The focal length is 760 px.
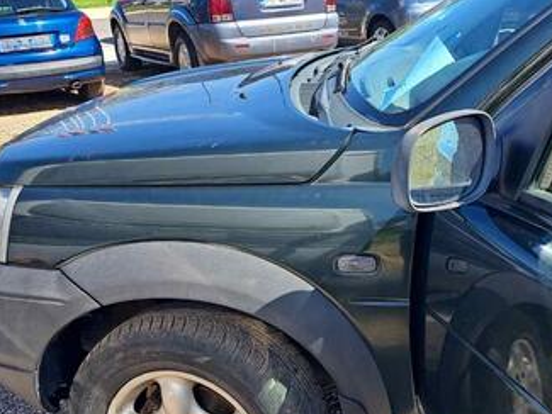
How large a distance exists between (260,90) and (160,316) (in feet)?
2.71

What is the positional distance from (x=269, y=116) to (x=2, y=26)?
7.46 metres

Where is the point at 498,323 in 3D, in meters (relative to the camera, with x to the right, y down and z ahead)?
(0.49, 0.25, 1.65)

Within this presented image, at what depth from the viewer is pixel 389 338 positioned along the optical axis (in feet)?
6.18

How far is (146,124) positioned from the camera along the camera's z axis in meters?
2.29

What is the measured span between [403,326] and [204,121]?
83cm

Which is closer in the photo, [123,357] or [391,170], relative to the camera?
[391,170]

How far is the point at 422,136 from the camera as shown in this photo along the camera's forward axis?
1565 mm

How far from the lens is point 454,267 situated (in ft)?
5.66

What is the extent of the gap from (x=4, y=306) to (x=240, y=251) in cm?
77

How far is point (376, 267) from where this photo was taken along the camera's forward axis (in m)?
1.83

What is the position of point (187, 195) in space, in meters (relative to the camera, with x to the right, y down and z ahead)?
(-0.23, -0.03, 2.00)

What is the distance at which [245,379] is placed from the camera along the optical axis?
6.43 ft

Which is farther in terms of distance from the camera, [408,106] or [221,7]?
[221,7]

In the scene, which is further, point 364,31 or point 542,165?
point 364,31

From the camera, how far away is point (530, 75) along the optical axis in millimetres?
1685

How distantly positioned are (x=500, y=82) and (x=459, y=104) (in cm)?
11

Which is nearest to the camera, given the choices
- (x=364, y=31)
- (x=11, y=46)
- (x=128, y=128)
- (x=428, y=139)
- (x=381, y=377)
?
(x=428, y=139)

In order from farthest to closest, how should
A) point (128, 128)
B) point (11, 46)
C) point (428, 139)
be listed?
1. point (11, 46)
2. point (128, 128)
3. point (428, 139)

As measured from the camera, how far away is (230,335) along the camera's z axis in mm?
1985

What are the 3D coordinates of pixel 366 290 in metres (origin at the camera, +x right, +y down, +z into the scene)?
(0.22, 0.21, 1.85)

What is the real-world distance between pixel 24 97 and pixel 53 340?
9062mm

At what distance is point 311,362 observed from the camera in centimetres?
206
